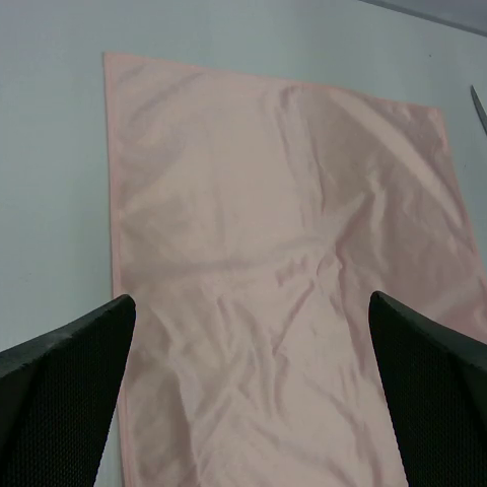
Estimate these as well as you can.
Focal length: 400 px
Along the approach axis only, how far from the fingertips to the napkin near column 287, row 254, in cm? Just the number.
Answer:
19.0
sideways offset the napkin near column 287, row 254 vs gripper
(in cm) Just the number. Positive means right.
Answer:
4.1
